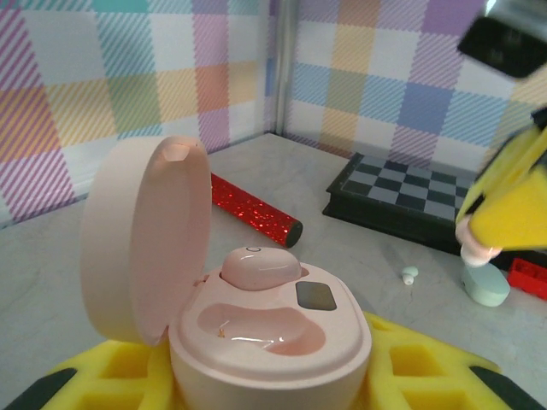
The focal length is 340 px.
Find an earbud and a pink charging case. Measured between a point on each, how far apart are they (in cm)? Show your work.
Earbud: pixel (249, 268), depth ≈ 8.1 cm
Pink charging case: pixel (285, 346), depth ≈ 6.1 cm
Offset in the image plane ≈ 1.3 cm
Depth offset = 8.1 − 6.1 = 2.0 cm
Straight-line distance = √(offset in the image plane² + depth offset²) = √(1.3² + 2.0²) = 2.4 cm
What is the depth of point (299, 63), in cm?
79.2
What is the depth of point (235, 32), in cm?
67.4
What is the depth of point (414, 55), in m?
0.637
